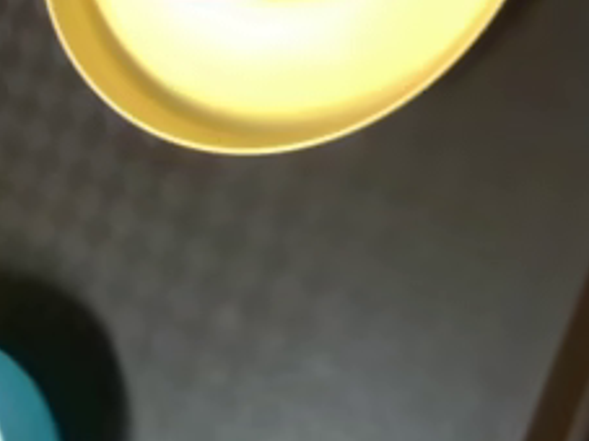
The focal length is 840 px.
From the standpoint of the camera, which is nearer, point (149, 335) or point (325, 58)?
point (325, 58)

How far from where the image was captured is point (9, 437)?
0.283 m

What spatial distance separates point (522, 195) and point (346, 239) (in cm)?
5.6

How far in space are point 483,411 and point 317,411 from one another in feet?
0.170

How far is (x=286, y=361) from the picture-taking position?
29.0cm

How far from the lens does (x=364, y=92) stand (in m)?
0.279

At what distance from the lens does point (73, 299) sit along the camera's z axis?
32.2cm

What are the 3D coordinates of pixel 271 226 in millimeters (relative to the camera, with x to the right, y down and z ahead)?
(-9, 2, 294)

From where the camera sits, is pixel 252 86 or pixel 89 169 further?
pixel 89 169

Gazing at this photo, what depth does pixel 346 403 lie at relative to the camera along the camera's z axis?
0.927 ft

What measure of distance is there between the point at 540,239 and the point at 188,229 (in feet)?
0.387

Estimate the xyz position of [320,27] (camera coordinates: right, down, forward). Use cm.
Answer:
(0.8, -6.6, 28.7)

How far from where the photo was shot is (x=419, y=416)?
27.4 cm

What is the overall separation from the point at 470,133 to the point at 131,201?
0.411 feet

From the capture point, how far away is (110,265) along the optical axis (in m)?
0.317

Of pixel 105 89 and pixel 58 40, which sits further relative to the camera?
pixel 58 40

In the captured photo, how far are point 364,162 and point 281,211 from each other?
0.033 meters

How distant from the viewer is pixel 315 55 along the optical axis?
11.31 inches

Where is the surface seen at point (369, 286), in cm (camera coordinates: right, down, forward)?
(2.3, 2.1, 28.1)

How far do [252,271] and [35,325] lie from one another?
3.81 inches

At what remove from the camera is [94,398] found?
317mm
